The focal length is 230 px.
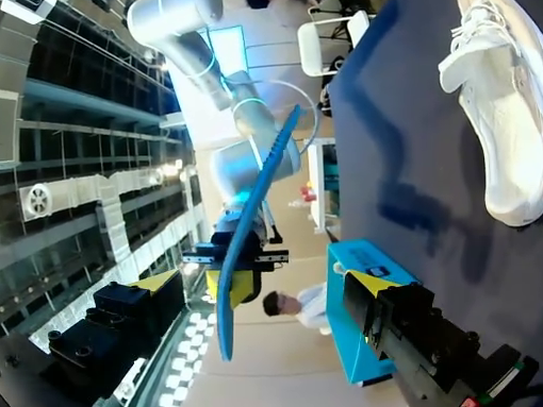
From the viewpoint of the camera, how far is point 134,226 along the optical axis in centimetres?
490.7

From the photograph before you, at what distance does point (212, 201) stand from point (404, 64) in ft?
7.94

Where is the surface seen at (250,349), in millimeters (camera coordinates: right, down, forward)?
(-192, 1459, 1901)

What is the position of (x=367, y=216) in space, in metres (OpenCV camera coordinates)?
(0.322, 0.046, 0.705)

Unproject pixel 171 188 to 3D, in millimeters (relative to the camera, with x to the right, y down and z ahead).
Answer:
(-3064, -430, 6465)

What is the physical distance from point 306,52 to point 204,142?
1.39 metres

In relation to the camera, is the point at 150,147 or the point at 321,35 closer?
the point at 321,35

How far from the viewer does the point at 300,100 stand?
207.7 cm

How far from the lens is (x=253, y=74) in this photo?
6.439ft

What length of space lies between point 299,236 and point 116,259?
3.97 m

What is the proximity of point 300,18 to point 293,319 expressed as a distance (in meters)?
3.07

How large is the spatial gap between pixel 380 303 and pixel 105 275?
5124 millimetres

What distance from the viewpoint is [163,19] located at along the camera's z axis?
0.27 m

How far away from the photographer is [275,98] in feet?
6.80

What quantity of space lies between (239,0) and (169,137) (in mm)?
5392

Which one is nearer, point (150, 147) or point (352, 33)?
point (352, 33)

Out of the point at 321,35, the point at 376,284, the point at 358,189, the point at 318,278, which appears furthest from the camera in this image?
the point at 318,278

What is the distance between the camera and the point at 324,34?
1628 mm

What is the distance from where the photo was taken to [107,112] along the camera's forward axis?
3.72m

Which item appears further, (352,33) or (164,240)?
(164,240)

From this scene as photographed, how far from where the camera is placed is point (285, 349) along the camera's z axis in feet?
6.15

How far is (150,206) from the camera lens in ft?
18.25

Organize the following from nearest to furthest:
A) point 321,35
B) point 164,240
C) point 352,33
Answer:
point 352,33 < point 321,35 < point 164,240
